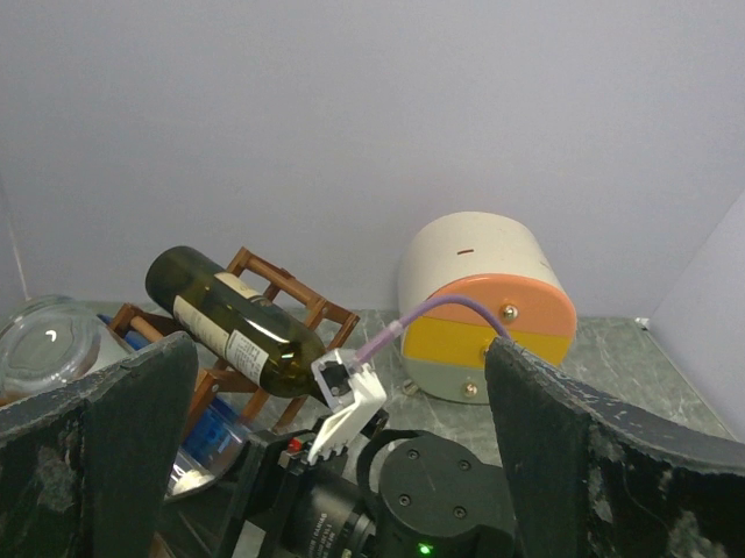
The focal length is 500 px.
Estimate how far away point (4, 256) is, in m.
0.707
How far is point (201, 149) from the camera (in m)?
0.699
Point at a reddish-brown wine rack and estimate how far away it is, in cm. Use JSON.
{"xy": [317, 312], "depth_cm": 54.3}
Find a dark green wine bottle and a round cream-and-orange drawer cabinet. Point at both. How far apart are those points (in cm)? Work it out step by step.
Dark green wine bottle: at (229, 320), depth ≈ 48.6 cm
Round cream-and-orange drawer cabinet: at (539, 307), depth ≈ 64.7 cm
Offset in the image plane ≈ 35.7 cm
Depth offset = 64.7 - 48.6 = 16.1 cm
Total distance = √(offset in the image plane² + depth offset²) = √(35.7² + 16.1²) = 39.2 cm
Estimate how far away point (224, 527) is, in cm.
29.4
